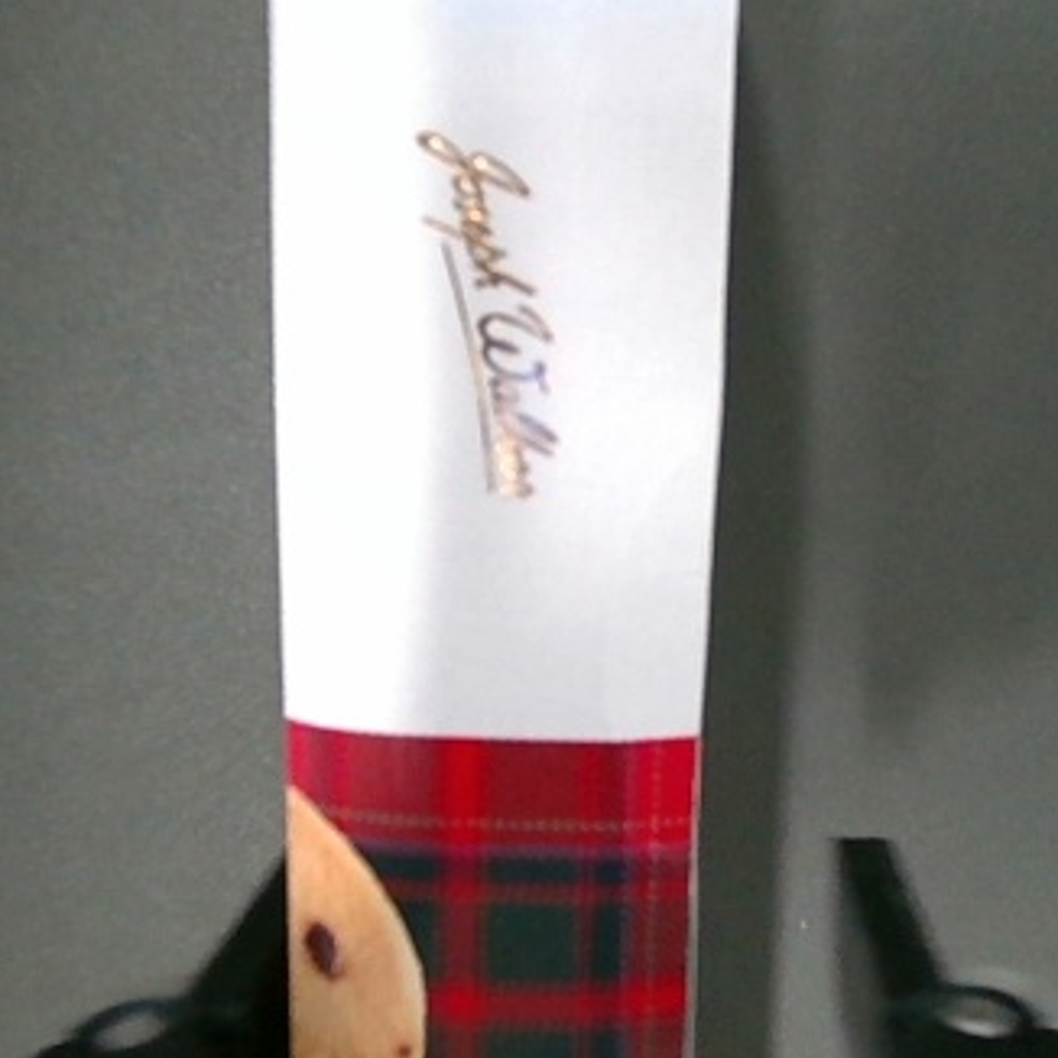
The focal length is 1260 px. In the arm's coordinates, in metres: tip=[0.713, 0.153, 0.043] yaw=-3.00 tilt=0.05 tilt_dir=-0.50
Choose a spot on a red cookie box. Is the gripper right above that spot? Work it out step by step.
Red cookie box: pixel (494, 420)
Going straight down, the gripper lands at: (578, 874)
Offset right in the picture ≈ 0.000 m
Offset up in the picture ≈ 0.065 m
Picture right, in the arm's axes = (cos(yaw), sin(yaw)) = (cos(-3.00), sin(-3.00)) = (-0.990, -0.141)
Picture up, in the arm's axes = (-sin(yaw), cos(yaw)) = (0.141, -0.990)
Move = offset right · picture right + offset up · picture up = 0.000 · (-0.990, -0.141) + 0.065 · (0.141, -0.990) = (0.009, -0.064) m
Target = tip + move = (0.713, 0.153) + (0.009, -0.064) = (0.722, 0.089) m
Length of the move = √(0.009² + (-0.064)²) = 0.065 m
Lined up (within 0.02 m)? 0.065 ≥ 0.02, so no
